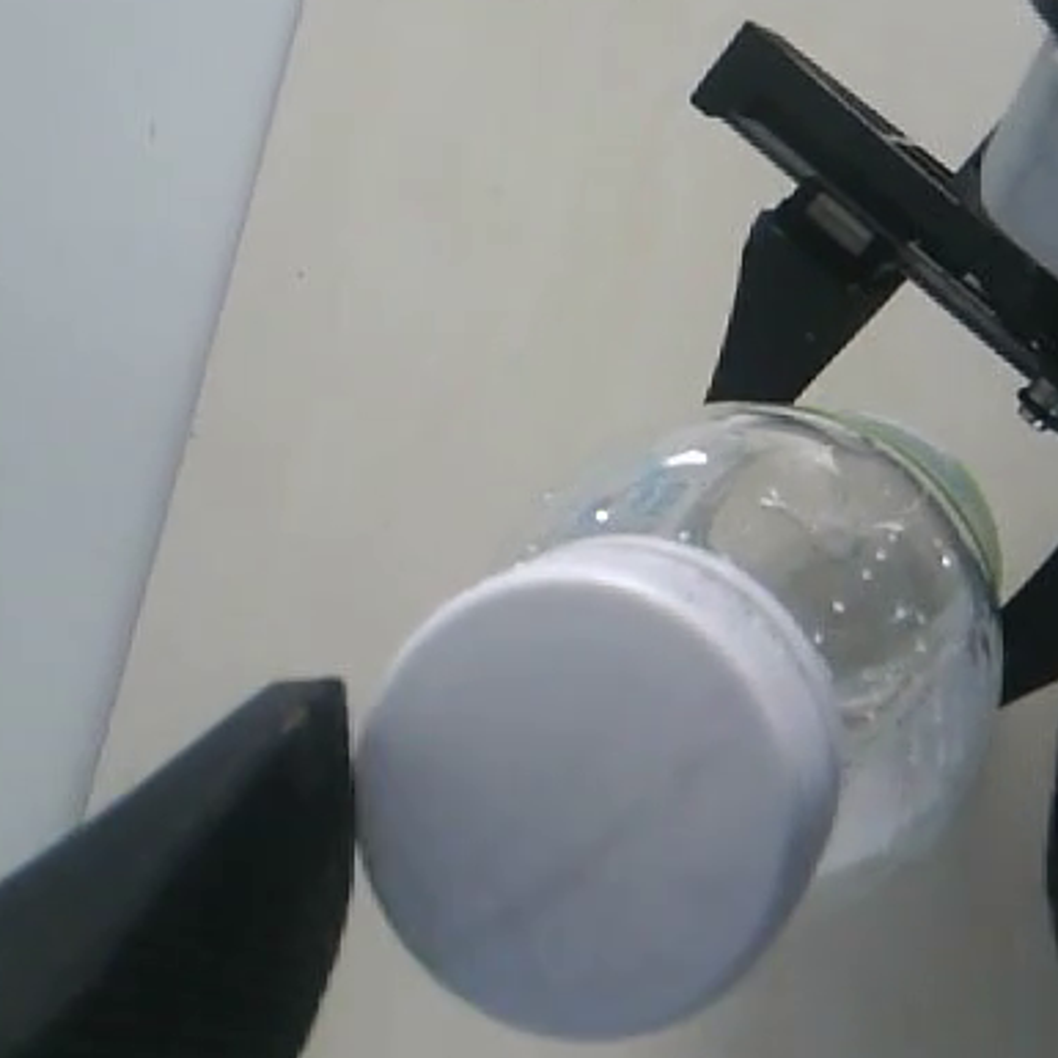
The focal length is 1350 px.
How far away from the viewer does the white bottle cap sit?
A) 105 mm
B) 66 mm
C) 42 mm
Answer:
A)
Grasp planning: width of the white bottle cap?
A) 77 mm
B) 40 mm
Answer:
B)
